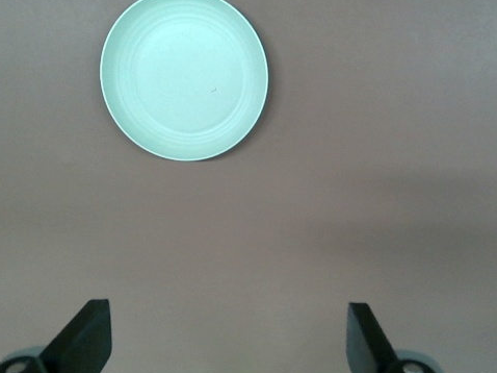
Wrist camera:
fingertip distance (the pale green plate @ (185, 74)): 44.4cm
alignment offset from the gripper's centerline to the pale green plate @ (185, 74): left: 8.8cm; up: 13.6cm
